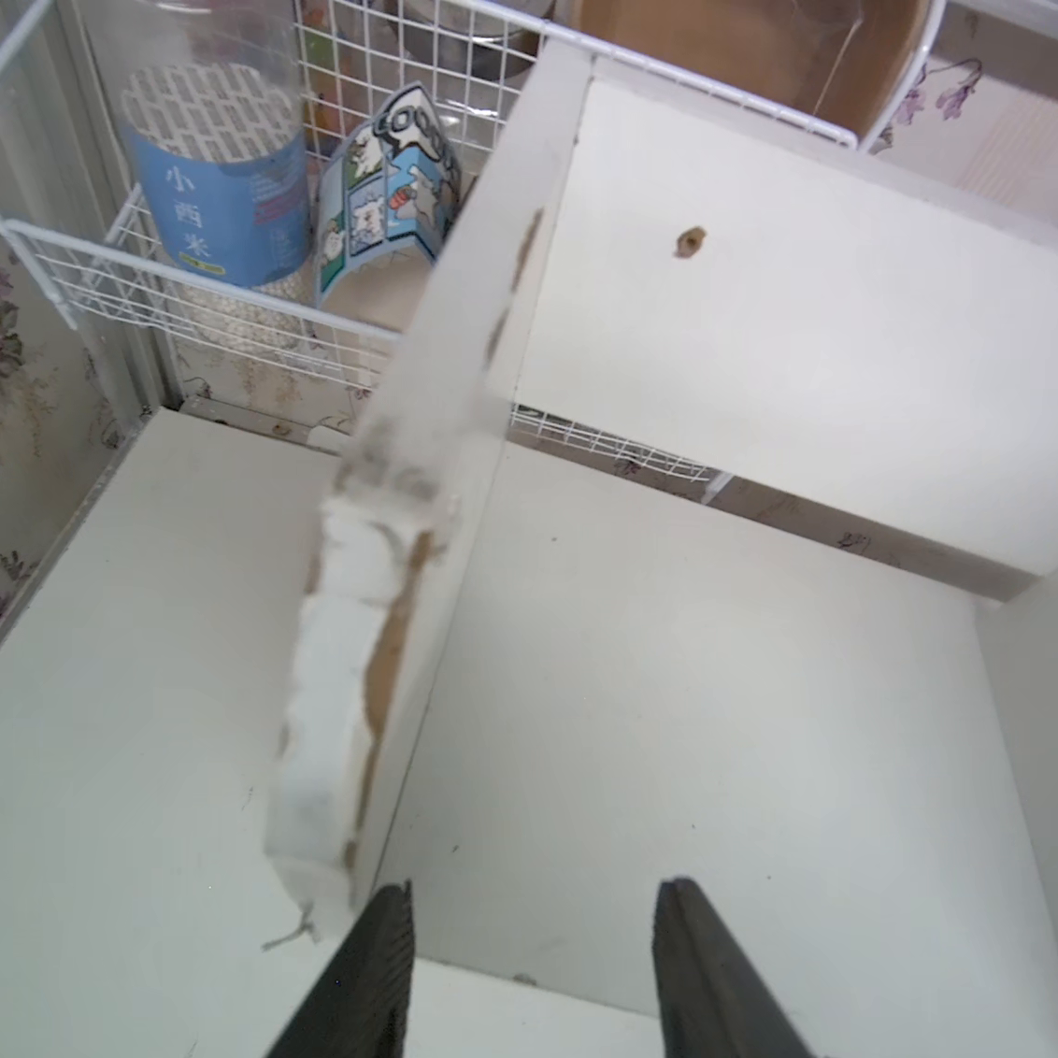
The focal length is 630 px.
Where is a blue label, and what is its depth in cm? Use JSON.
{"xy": [230, 212], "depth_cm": 22.1}
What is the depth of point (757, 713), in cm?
18.7
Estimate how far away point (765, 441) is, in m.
0.19
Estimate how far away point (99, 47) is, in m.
0.19
